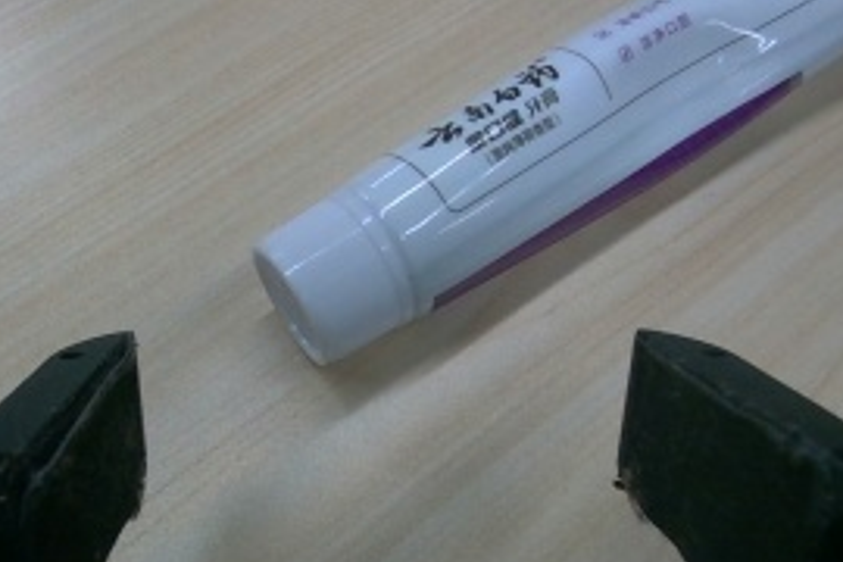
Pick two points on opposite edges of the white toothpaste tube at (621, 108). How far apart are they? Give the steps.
Physical size ≈ 3.5 cm
Opposite edges: (577, 36), (664, 177)
Size in pixels = √((664 − 577)² + (177 − 36)²) = 166 px
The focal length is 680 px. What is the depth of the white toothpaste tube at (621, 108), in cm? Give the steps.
Depth = focal length × physical size / size in pixels = 680 × 3.5 / 166 = 14.3 cm
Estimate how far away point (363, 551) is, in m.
0.121
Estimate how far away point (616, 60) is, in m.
0.134
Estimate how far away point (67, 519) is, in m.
0.073
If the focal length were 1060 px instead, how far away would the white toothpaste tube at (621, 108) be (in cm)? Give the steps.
Depth = focal length × physical size / size in pixels = 1060 × 3.5 / 166 = 22.3 cm
